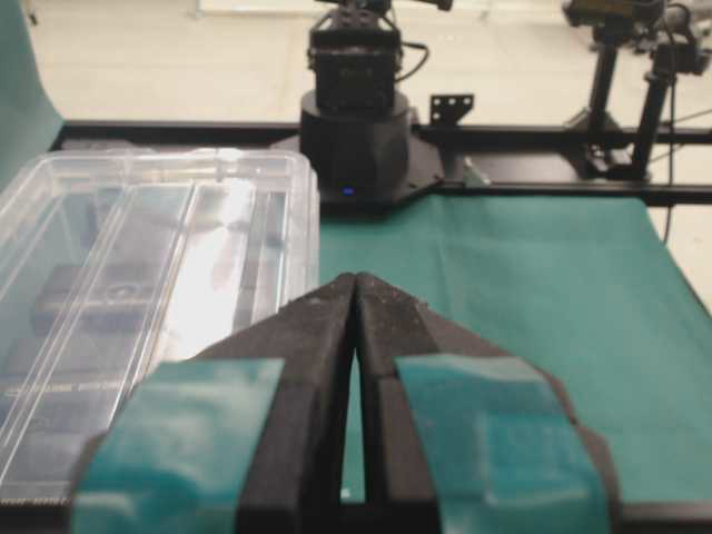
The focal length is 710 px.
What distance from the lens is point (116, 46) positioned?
3526mm

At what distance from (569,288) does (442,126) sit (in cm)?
36.8

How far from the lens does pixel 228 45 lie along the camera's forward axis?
11.667ft

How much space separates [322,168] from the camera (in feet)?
2.644

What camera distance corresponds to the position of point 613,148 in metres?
0.950

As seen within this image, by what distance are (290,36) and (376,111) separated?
123.05 inches

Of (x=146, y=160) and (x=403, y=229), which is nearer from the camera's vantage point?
(x=146, y=160)

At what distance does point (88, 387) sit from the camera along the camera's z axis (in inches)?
15.33

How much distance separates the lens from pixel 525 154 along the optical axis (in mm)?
945

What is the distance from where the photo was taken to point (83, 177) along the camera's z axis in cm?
57.1

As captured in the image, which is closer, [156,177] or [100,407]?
[100,407]

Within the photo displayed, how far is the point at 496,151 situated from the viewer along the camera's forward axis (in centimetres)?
94.7

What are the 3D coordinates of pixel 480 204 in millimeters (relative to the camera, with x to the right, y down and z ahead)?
(160, -68, 832)

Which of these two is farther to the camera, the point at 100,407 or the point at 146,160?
the point at 146,160

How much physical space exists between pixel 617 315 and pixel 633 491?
20.8 cm

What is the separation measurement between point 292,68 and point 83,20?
1.426 m

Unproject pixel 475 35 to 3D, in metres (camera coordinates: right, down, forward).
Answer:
(0.700, -1.213, 3.771)

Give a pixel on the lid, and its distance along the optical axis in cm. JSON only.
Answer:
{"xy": [146, 268], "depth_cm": 48.9}
